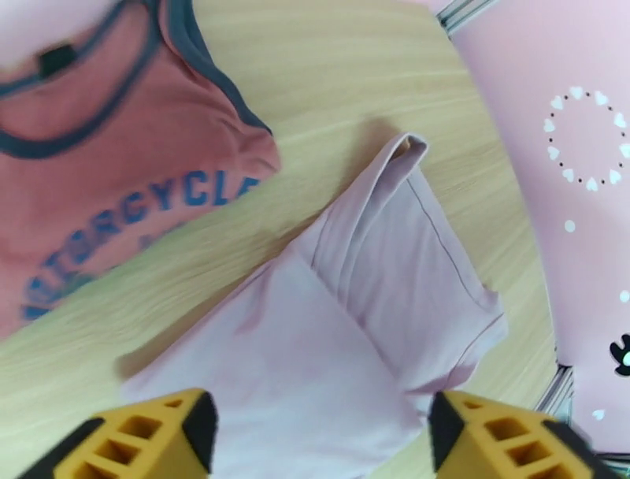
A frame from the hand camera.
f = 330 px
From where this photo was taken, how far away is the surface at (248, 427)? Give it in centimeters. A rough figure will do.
Depth: 23 centimeters.
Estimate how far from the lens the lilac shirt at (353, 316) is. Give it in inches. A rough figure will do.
Somewhere near 11 inches.
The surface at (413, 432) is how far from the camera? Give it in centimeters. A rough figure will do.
Around 30 centimeters.
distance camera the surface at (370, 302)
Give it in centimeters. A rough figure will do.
Maybe 30 centimeters.
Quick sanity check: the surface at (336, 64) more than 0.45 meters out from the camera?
No.
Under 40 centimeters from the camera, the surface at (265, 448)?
Yes.
